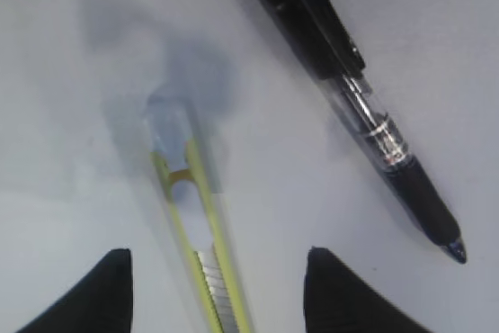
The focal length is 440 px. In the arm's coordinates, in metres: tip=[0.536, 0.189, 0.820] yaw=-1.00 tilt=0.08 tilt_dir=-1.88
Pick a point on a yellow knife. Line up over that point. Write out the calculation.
Yellow knife: pixel (201, 260)
Spot straight below the gripper: (213, 208)
Gap right in the picture: about -0.004 m
Gap up in the picture: about -0.023 m
Picture right, in the arm's axes = (cos(yaw), sin(yaw)) = (cos(-1.00), sin(-1.00)) = (0.540, -0.841)
Picture up, in the arm's axes = (-sin(yaw), cos(yaw)) = (0.841, 0.540)
Move = gap right * picture right + gap up * picture up = -0.004 * (0.540, -0.841) + (-0.023) * (0.841, 0.540) = (-0.022, -0.009) m
Target = tip + move = (0.536, 0.189) + (-0.022, -0.009) = (0.514, 0.180) m
Length of the move = sqrt((-0.022)^2 + (-0.009)^2) = 0.024 m
Lined up already (within 0.02 m)? 0.024 >= 0.02, so no
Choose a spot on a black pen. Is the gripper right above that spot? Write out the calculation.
Black pen: pixel (356, 107)
Spot straight below the gripper: (213, 208)
Gap right in the picture: about 0.046 m
Gap up in the picture: about 0.036 m
Picture right, in the arm's axes = (cos(yaw), sin(yaw)) = (cos(-1.00), sin(-1.00)) = (0.540, -0.841)
Picture up, in the arm's axes = (-sin(yaw), cos(yaw)) = (0.841, 0.540)
Move = gap right * picture right + gap up * picture up = 0.046 * (0.540, -0.841) + 0.036 * (0.841, 0.540) = (0.055, -0.019) m
Target = tip + move = (0.536, 0.189) + (0.055, -0.019) = (0.591, 0.170) m
Length of the move = sqrt(0.055^2 + (-0.019)^2) = 0.058 m
Lined up (within 0.02 m)? 0.058 >= 0.02, so no
